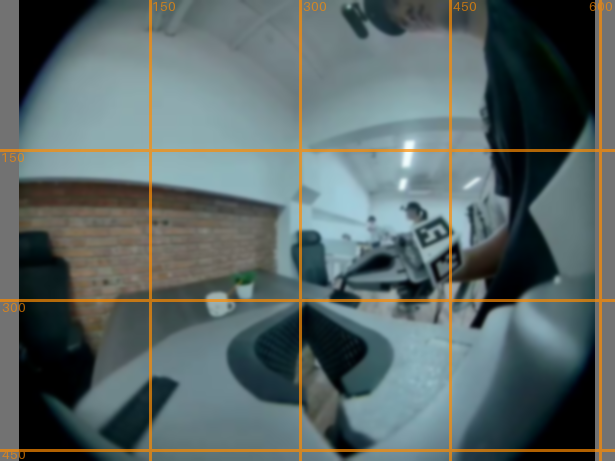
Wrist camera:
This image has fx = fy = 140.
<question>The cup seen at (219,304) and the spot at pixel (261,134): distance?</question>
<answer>approx 141.6 cm</answer>
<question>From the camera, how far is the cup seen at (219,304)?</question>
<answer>50.8 cm.</answer>
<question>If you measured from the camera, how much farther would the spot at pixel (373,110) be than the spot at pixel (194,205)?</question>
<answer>18.6 cm farther.</answer>
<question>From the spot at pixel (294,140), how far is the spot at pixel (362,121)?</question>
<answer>That's roughly 77.4 cm.</answer>
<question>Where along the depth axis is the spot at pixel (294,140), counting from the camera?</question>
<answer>140.7 cm or so.</answer>
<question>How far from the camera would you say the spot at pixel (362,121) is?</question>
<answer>Estimated at 107.8 cm.</answer>
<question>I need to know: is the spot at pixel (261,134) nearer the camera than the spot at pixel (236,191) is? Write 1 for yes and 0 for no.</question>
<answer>0</answer>
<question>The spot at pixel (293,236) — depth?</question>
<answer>Around 146.1 cm.</answer>
